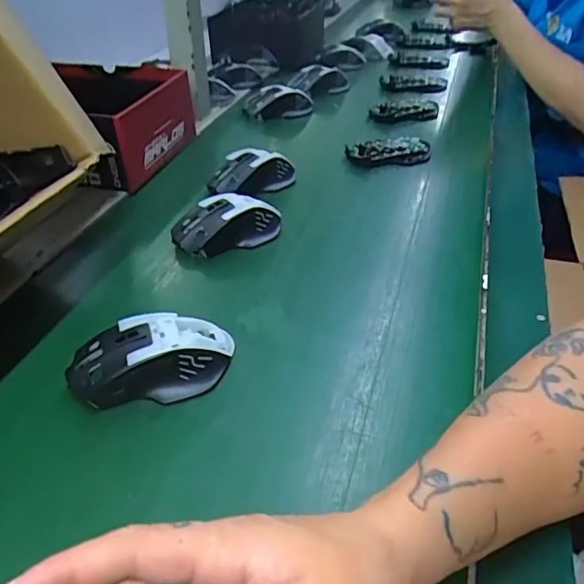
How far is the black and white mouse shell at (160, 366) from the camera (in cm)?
37.8
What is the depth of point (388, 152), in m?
0.673
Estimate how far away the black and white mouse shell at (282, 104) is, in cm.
81.5
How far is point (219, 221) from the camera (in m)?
0.509
